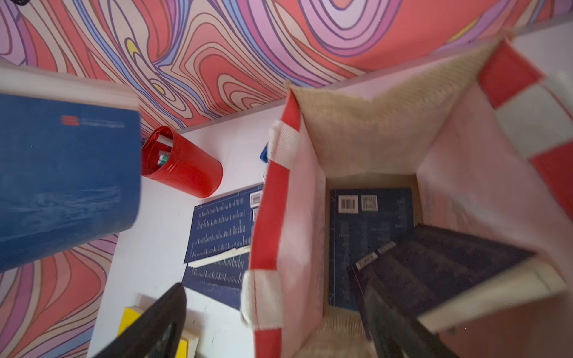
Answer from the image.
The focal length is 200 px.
Suppose someone insists the navy book at pixel (434, 262) is not farther from the camera than the red pen cup at pixel (192, 172). Are they right or wrong?
right
Which of the navy book at pixel (434, 262) or the red pen cup at pixel (192, 172) sits with a smaller gap to the image's lower border?
the navy book
If a background remover erased everything farther away than the nearer of the red pen cup at pixel (192, 172) and the navy book at pixel (434, 262), would the red pen cup at pixel (192, 172) survive?
no
Turn the picture a full 360 degrees. Is the navy book at pixel (434, 262) now to the left or right of the red pen cup at pixel (192, 172)?
right
If the camera were pointing due north, would the navy book at pixel (434, 262) be east or west of the red pen cup at pixel (192, 172)?
east
